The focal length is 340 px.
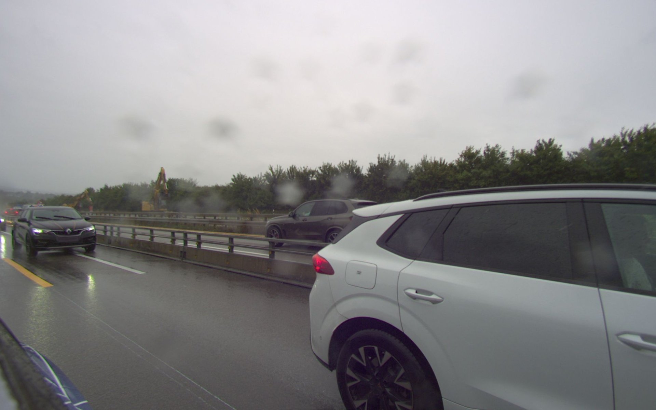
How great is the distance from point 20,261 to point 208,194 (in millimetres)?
63382

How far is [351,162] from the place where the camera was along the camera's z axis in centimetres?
4834

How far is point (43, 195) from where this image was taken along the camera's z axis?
194ft

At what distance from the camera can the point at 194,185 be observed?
7735cm

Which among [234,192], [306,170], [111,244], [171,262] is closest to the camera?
[171,262]

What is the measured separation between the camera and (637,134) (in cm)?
2864

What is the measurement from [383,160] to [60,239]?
3855cm

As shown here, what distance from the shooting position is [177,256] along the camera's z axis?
9747mm

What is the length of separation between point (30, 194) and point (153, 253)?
6556cm

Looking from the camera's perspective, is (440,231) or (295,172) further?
(295,172)

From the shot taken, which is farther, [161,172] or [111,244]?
[161,172]

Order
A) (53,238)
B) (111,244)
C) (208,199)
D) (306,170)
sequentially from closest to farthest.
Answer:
(53,238) < (111,244) < (306,170) < (208,199)

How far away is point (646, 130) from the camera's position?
2836 centimetres

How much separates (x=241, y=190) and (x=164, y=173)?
13.4m

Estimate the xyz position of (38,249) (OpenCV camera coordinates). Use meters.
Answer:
(-9.20, 1.44, 11.03)

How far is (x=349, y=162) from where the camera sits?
4781cm

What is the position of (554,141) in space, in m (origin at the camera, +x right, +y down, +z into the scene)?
(22.18, -5.84, 32.63)

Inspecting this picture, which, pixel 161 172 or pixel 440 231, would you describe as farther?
pixel 161 172

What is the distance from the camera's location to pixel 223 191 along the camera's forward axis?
222ft

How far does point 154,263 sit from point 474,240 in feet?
33.9

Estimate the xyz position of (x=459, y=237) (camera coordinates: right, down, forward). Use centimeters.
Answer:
(88, 21, 219)

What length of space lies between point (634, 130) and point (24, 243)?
4097cm

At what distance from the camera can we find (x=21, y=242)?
443 inches
